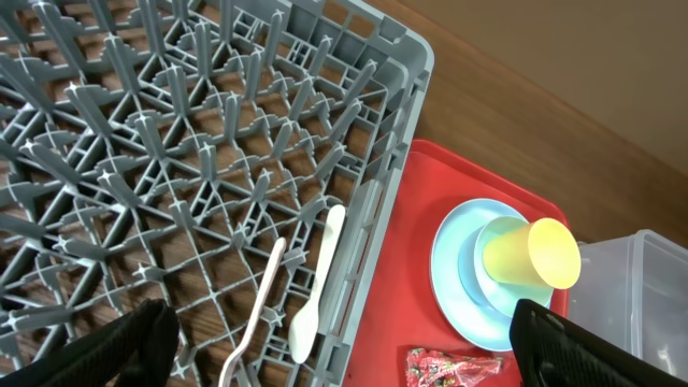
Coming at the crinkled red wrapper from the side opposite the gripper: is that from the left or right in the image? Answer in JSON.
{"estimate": "right"}
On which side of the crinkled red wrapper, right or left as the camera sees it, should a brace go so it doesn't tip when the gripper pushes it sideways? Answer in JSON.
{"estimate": "right"}
